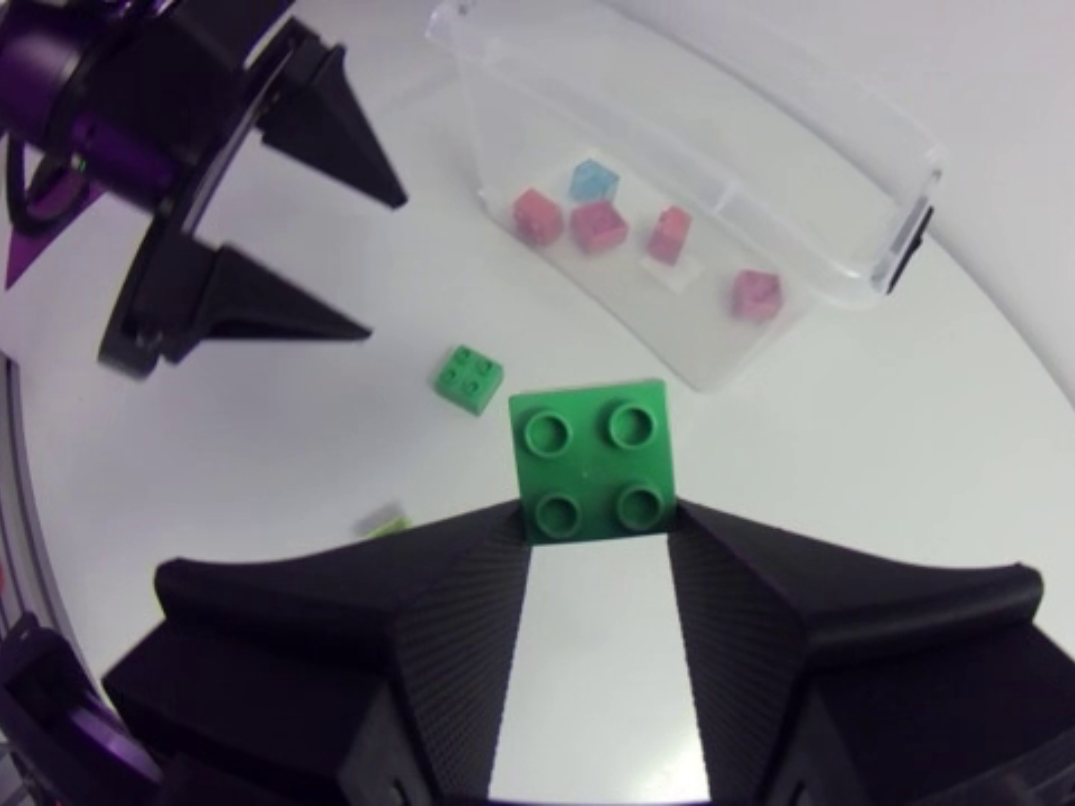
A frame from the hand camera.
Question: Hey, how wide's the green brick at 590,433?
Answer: 0.031 metres.

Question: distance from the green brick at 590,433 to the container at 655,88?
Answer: 0.357 metres.

